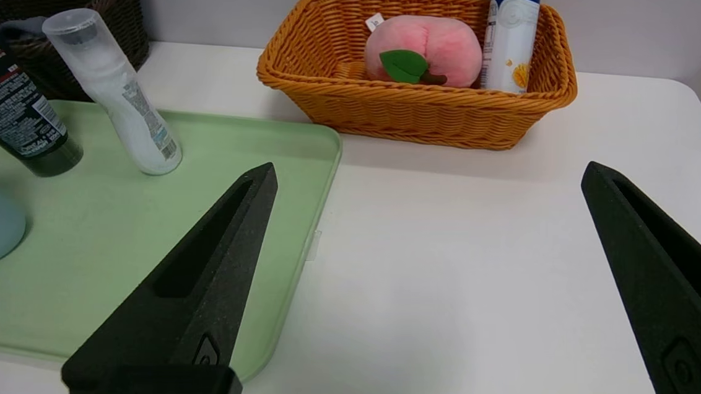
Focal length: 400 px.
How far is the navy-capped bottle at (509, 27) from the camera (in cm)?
39.2
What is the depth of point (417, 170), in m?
0.407
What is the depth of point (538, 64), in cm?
43.4
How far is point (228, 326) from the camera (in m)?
0.090
